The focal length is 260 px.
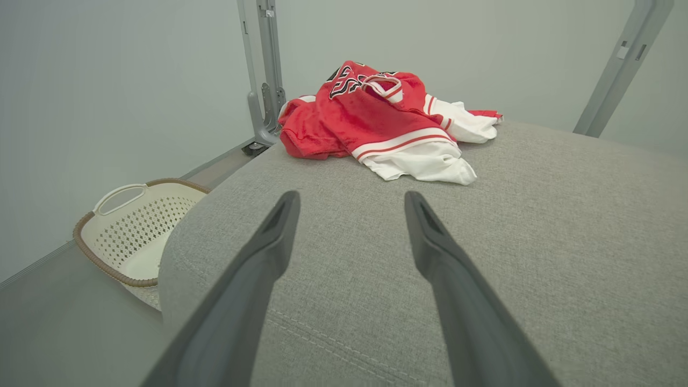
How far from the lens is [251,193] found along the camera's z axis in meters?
0.294

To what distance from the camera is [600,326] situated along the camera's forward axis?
0.177m

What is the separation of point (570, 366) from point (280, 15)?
1058 mm

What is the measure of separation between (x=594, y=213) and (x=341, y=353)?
0.280 metres

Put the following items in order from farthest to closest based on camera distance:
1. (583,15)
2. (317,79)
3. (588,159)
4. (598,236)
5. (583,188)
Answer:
(317,79) > (583,15) > (588,159) > (583,188) > (598,236)

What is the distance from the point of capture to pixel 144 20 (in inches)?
22.85

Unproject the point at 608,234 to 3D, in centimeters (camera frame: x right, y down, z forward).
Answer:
(24.9, 4.6, 23.5)

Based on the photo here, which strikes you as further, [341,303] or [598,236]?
[598,236]

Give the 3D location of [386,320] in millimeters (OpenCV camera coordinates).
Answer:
(32, 100, 192)

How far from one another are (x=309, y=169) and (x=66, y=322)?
60.4 cm

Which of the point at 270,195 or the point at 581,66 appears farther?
the point at 581,66

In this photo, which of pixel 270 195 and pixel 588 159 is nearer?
pixel 270 195

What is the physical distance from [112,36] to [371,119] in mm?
620

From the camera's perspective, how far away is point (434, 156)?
0.290 m

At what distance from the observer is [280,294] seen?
21.0cm

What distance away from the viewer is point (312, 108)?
0.356 m

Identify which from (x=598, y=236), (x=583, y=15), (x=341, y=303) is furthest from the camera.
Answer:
(x=583, y=15)

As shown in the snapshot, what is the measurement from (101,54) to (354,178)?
2.084 ft

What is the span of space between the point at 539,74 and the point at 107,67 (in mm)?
1030

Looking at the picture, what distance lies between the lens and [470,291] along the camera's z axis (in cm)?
6.5

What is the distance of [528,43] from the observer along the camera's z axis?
0.638 metres

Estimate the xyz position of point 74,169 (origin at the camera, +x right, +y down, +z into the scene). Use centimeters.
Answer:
(-58.9, -3.5, 54.8)

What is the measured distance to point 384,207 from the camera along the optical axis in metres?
0.266
